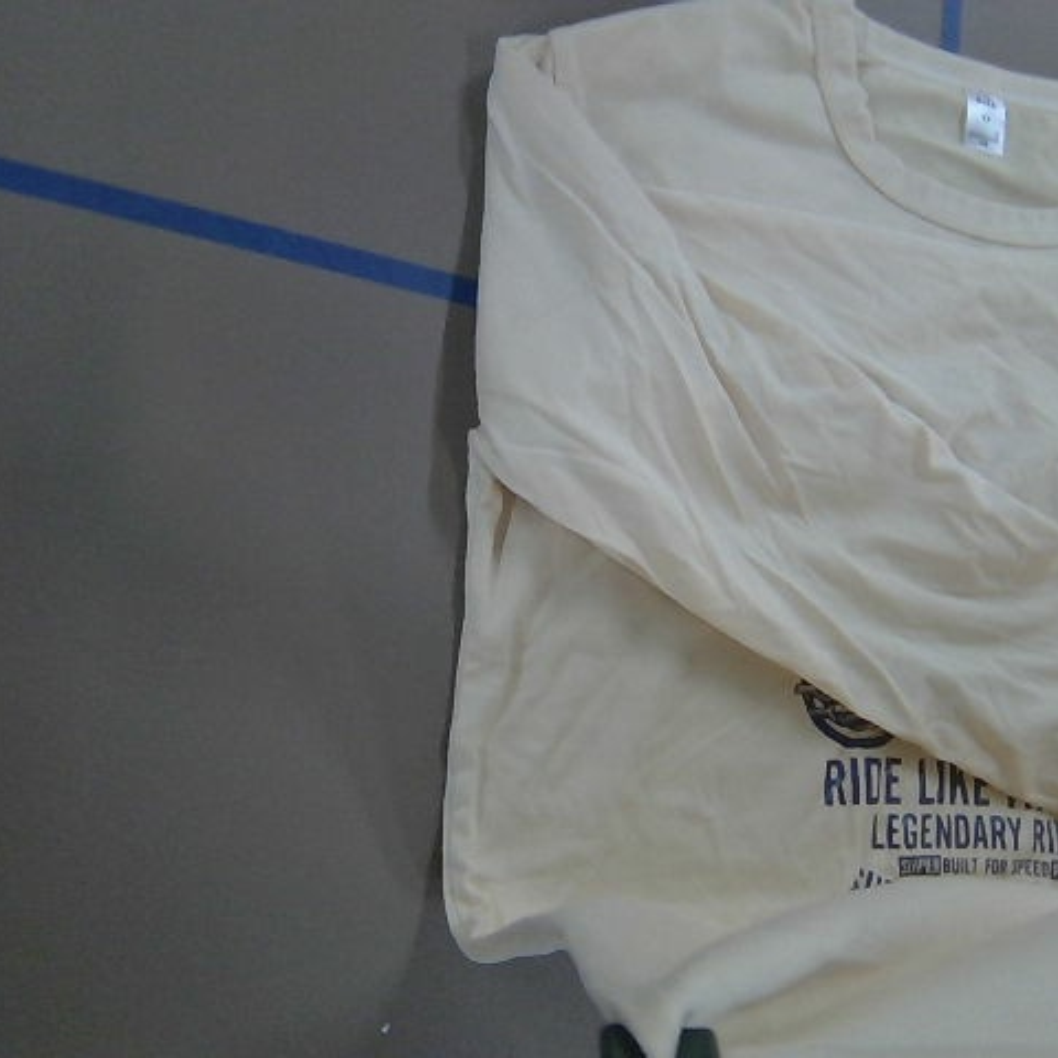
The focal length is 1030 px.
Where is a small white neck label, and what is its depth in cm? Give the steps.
Location: (986, 122)
Edges: (983, 150), (987, 92)
Apparent span = sqrt((987 - 983)^2 + (150 - 92)^2) = 58 px
Physical span: about 2.6 cm
Distance = focal length * physical span / apparent span = 1030 * 2.6 / 58 = 46.2 cm
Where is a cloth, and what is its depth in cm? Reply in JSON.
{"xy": [878, 671], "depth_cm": 38.4}
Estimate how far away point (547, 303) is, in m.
0.367
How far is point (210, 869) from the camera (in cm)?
31.1
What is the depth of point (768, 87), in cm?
40.9
